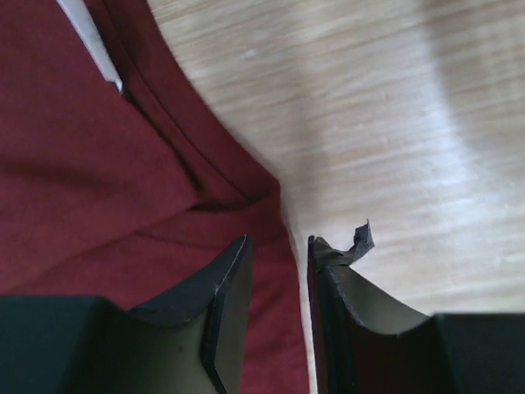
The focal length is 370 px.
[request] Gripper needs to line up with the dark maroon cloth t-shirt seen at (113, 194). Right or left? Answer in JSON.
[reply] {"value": "left"}
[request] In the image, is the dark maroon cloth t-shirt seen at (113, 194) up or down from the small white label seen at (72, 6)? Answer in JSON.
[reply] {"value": "down"}
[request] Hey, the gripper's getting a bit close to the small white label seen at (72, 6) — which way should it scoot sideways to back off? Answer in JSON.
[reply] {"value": "right"}
